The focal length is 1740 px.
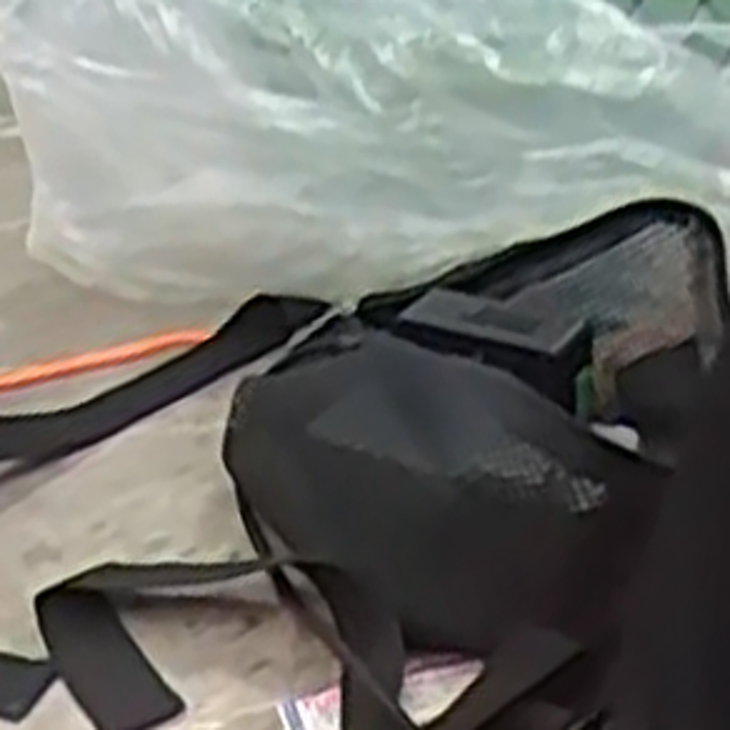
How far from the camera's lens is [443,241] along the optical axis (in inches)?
30.55

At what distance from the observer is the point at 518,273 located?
2.521ft

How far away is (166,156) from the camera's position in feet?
2.74

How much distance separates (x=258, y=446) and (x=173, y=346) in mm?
150

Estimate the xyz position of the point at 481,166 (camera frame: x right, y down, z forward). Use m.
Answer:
(0.049, -0.084, 0.735)

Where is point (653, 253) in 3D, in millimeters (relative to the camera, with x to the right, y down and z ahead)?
(123, -48, 741)

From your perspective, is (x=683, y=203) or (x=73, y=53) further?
(x=73, y=53)

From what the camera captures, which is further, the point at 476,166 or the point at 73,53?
the point at 73,53

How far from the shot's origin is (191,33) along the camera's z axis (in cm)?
81.6

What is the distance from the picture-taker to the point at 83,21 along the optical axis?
0.85 m

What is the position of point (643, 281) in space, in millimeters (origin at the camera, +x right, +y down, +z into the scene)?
(121, -36, 754)

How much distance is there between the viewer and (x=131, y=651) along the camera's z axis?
66.4cm

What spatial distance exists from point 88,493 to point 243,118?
0.18 metres

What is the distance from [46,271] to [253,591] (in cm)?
35.0

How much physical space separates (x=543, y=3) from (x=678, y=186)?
0.339ft

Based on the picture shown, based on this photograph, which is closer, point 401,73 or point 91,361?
point 401,73

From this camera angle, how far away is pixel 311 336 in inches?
31.81

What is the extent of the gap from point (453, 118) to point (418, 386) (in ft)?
0.38

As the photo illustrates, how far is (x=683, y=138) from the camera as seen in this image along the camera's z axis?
72.0 centimetres

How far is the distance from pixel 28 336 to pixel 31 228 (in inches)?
5.07

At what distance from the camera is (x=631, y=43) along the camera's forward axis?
72.3 centimetres

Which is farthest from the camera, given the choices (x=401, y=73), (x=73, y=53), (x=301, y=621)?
(x=73, y=53)

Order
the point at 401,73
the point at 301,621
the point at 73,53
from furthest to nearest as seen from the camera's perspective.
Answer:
1. the point at 73,53
2. the point at 401,73
3. the point at 301,621
